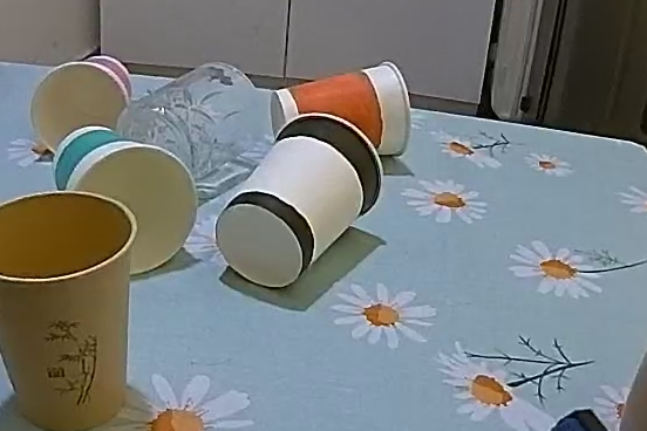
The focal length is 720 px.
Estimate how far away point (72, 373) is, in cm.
27.9
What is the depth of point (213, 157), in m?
0.49
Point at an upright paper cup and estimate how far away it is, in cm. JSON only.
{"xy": [50, 308], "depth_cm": 25.7}
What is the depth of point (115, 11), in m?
1.84
